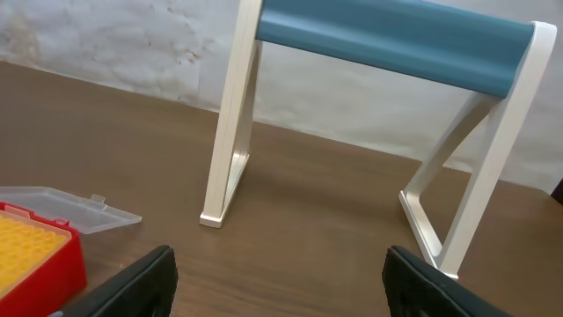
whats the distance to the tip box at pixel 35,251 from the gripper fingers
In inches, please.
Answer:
Approximately 8.3 inches.
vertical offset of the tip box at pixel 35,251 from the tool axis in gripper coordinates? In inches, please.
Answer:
Down: 3.1 inches.
